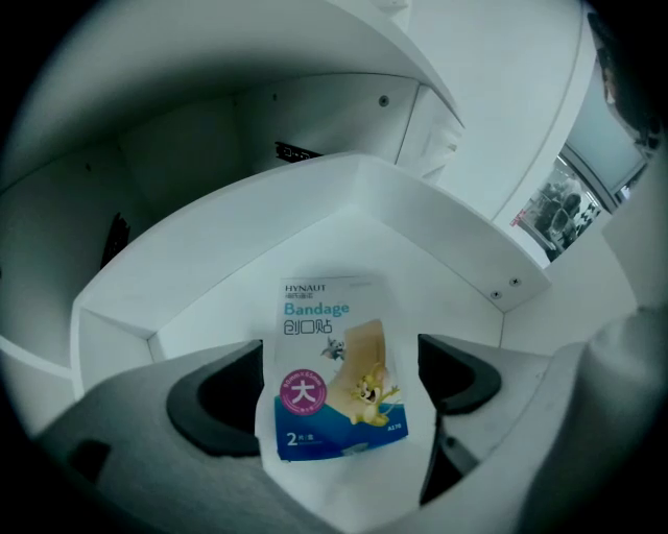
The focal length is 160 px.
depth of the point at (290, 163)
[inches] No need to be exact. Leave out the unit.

12

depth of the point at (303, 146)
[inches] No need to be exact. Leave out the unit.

10

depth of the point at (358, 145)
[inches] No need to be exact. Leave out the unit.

8

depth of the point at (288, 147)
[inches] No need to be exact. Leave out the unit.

11

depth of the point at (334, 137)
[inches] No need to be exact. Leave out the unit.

9

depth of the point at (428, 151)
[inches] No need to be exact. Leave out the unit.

10

